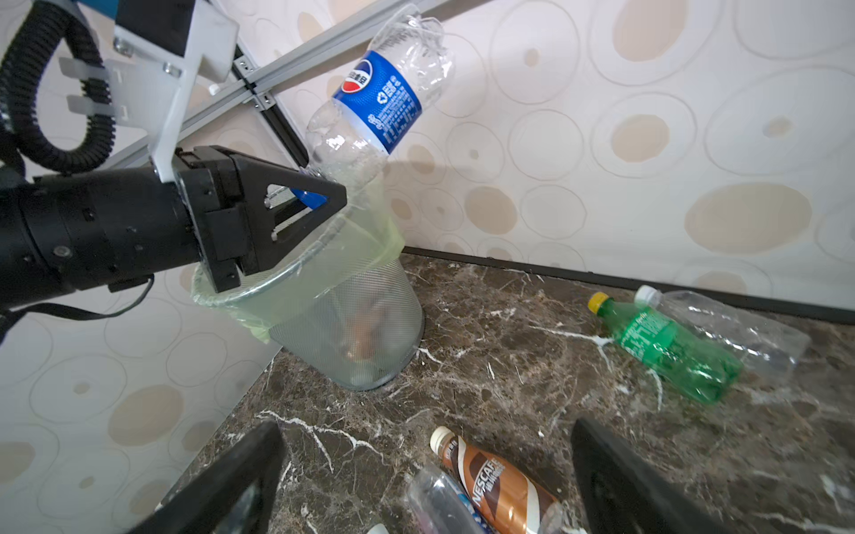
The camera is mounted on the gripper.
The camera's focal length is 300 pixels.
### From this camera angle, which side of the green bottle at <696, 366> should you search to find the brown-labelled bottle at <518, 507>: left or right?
left

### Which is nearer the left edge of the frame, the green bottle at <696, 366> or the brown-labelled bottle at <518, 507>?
the brown-labelled bottle

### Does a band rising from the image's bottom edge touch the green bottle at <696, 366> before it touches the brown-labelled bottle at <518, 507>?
no

